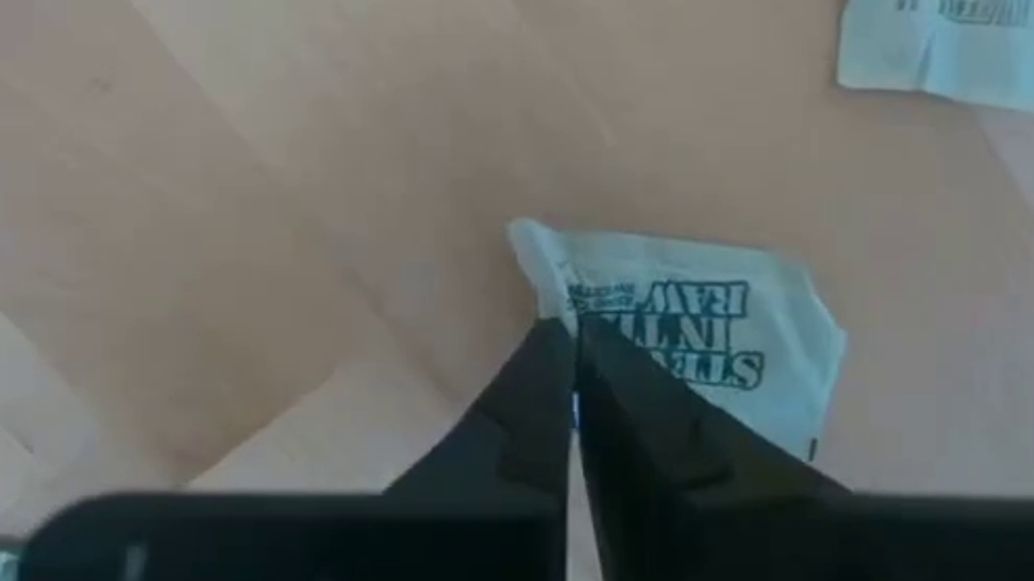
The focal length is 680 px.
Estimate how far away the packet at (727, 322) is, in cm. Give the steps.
Real size ≈ 5.1 cm
Endpoints: (558, 230), (835, 381)
Size in pixels = √((835 − 558)² + (381 − 230)²) = 315 px
Depth = focal length × real size / size in pixels = 680 × 5.1 / 315 = 11.0 cm
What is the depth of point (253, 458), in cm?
10.7
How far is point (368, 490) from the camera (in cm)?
10.8
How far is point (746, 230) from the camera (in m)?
0.105
